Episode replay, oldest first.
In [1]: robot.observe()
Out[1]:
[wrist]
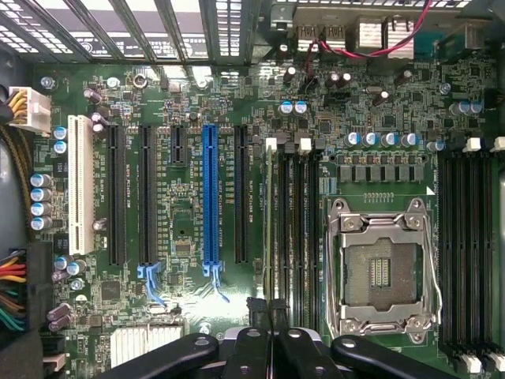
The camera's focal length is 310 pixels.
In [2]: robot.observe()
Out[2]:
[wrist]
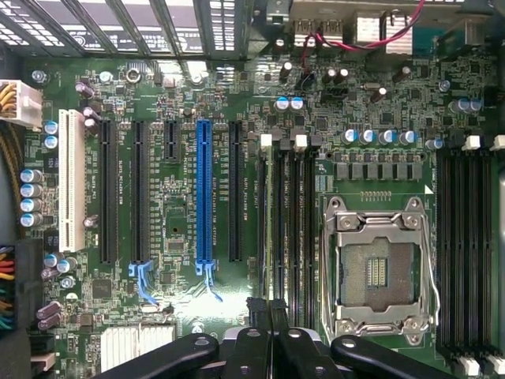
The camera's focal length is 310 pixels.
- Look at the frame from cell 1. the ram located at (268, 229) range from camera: 20.9 cm
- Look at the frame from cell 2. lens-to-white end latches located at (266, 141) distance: 19.1 cm
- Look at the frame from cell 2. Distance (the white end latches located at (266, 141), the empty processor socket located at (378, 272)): 11.8 cm
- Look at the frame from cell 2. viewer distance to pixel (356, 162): 21.3 cm
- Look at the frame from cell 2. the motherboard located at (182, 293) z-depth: 20.6 cm
